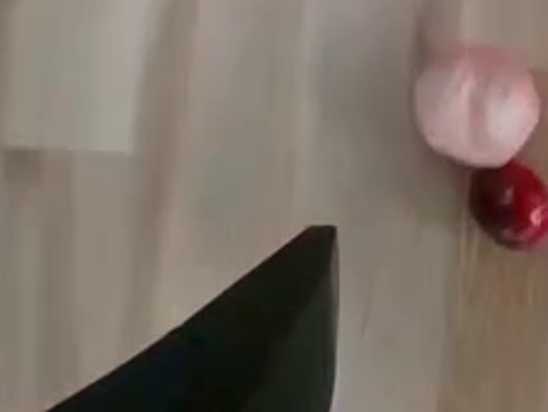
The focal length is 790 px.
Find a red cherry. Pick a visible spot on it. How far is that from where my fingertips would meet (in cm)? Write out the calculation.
Where the fingertips would meet: pixel (471, 255), depth ≈ 10.9 cm
Red cherry: pixel (510, 192), depth ≈ 20.2 cm
Forward = object depth − fingertip depth = 20.2 − 10.9 = 9.3 cm
Right of the fingertips ≈ 1.9 cm
Down from the fingertips ≈ 0.0 cm
Total distance = √(forward² + right² + down²) = √(9.3² + 1.9² + 0.0²) = 9.5 cm
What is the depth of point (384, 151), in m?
0.22
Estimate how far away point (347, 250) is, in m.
0.22
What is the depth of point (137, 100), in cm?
21.6
